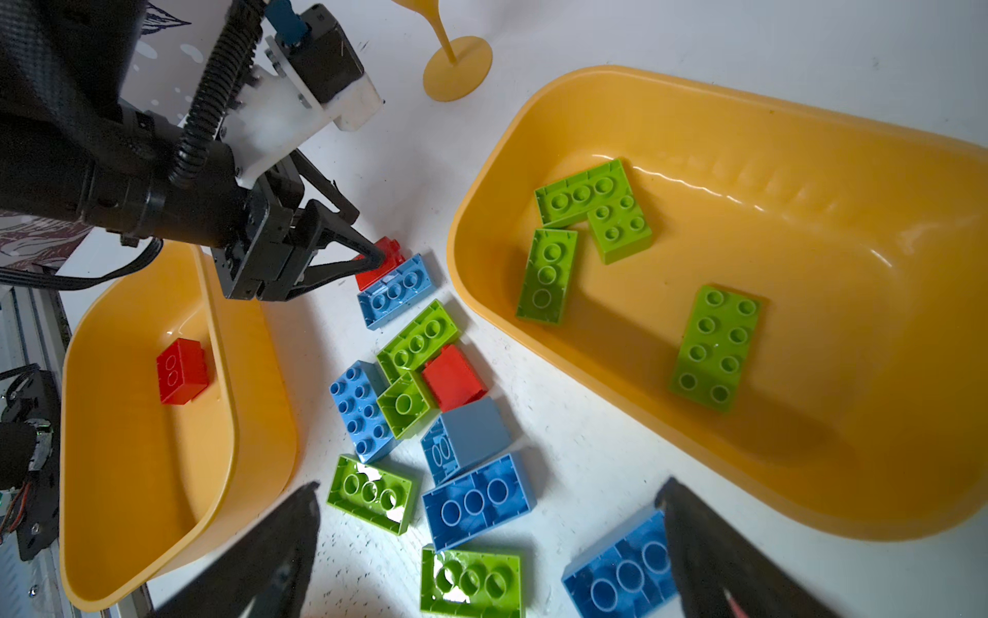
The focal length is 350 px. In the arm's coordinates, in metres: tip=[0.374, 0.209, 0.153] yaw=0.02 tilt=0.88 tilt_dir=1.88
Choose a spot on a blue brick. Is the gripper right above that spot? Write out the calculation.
Blue brick: at (406, 284)
Spot straight below the gripper: (560, 468)
Gap right in the image ≈ -0.110 m
Gap up in the image ≈ 0.126 m
Image right, in the arm's axes = (cos(yaw), sin(yaw)) = (cos(0.02), sin(0.02)) = (1.000, 0.020)
Image up, in the arm's axes = (-sin(yaw), cos(yaw)) = (-0.020, 1.000)
Move = gap right × image right + gap up × image up = -0.110 × (1.000, 0.020) + 0.126 × (-0.020, 1.000) = (-0.113, 0.124) m
Goal = tip + move = (0.374, 0.209) + (-0.113, 0.124) = (0.261, 0.333) m
Distance to move = √((-0.113)² + 0.124²) = 0.168 m
Lined up (within 0.02 m)? 0.168 ≥ 0.02, so no
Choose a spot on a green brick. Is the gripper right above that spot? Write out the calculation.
Green brick: at (471, 582)
Spot straight below the gripper: (560, 468)
Gap right in the image ≈ -0.057 m
Gap up in the image ≈ -0.059 m
Image right, in the arm's axes = (cos(yaw), sin(yaw)) = (cos(0.02), sin(0.02)) = (1.000, 0.020)
Image up, in the arm's axes = (-sin(yaw), cos(yaw)) = (-0.020, 1.000)
Move = gap right × image right + gap up × image up = -0.057 × (1.000, 0.020) + (-0.059) × (-0.020, 1.000) = (-0.056, -0.060) m
Goal = tip + move = (0.374, 0.209) + (-0.056, -0.060) = (0.318, 0.149) m
Distance to move = √((-0.056)² + (-0.060)²) = 0.082 m
Lined up (within 0.02 m)? 0.082 ≥ 0.02, so no
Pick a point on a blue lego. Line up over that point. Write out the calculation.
Blue lego: at (619, 582)
Spot straight below the gripper: (560, 468)
Gap right in the image ≈ 0.029 m
Gap up in the image ≈ -0.048 m
Image right, in the arm's axes = (cos(yaw), sin(yaw)) = (cos(0.02), sin(0.02)) = (1.000, 0.020)
Image up, in the arm's axes = (-sin(yaw), cos(yaw)) = (-0.020, 1.000)
Move = gap right × image right + gap up × image up = 0.029 × (1.000, 0.020) + (-0.048) × (-0.020, 1.000) = (0.030, -0.047) m
Goal = tip + move = (0.374, 0.209) + (0.030, -0.047) = (0.404, 0.162) m
Distance to move = √(0.030² + (-0.047)²) = 0.056 m
Already lined up (within 0.02 m)? 0.056 ≥ 0.02, so no
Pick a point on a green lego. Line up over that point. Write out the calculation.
Green lego: at (722, 325)
Spot straight below the gripper: (560, 468)
Gap right in the image ≈ 0.100 m
Gap up in the image ≈ 0.073 m
Image right, in the arm's axes = (cos(yaw), sin(yaw)) = (cos(0.02), sin(0.02)) = (1.000, 0.020)
Image up, in the arm's axes = (-sin(yaw), cos(yaw)) = (-0.020, 1.000)
Move = gap right × image right + gap up × image up = 0.100 × (1.000, 0.020) + 0.073 × (-0.020, 1.000) = (0.099, 0.075) m
Goal = tip + move = (0.374, 0.209) + (0.099, 0.075) = (0.473, 0.284) m
Distance to move = √(0.099² + 0.075²) = 0.124 m
Already lined up (within 0.02 m)? 0.124 ≥ 0.02, so no
